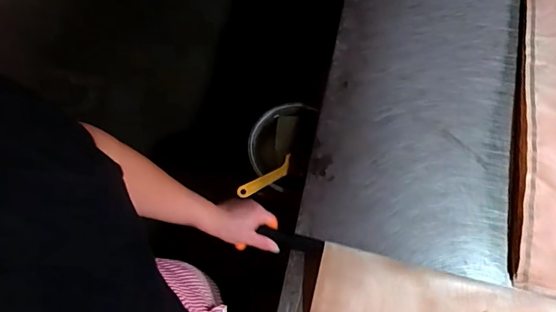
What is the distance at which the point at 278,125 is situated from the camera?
2.742 feet

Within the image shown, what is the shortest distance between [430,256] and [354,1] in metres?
0.522

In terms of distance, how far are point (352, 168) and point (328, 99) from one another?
0.147 meters

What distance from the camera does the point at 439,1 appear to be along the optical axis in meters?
0.849

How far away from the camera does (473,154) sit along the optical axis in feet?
2.336

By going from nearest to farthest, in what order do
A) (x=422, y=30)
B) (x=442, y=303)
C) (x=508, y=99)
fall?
(x=442, y=303) → (x=508, y=99) → (x=422, y=30)

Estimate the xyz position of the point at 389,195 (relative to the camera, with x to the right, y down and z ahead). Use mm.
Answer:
(184, 64, 702)

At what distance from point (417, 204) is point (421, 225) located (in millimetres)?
34

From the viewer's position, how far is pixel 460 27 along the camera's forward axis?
820 millimetres

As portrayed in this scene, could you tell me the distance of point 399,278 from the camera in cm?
62.3

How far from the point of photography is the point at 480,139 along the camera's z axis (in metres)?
0.718

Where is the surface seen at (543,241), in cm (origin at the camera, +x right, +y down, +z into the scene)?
(40.0, 12.9, 64.1)

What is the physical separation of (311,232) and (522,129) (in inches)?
15.29

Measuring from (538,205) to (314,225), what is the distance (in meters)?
0.348

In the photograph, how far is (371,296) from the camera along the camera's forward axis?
62.1 centimetres

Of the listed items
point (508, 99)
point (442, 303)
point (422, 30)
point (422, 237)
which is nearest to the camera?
point (442, 303)

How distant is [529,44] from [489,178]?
28.0 centimetres

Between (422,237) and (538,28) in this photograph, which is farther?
(538,28)

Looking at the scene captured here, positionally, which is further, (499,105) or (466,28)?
(466,28)

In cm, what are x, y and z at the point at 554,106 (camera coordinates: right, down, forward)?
(46.8, -8.3, 72.0)

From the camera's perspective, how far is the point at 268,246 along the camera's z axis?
2.093 ft

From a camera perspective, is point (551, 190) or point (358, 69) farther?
point (358, 69)

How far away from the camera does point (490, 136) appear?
0.716 meters
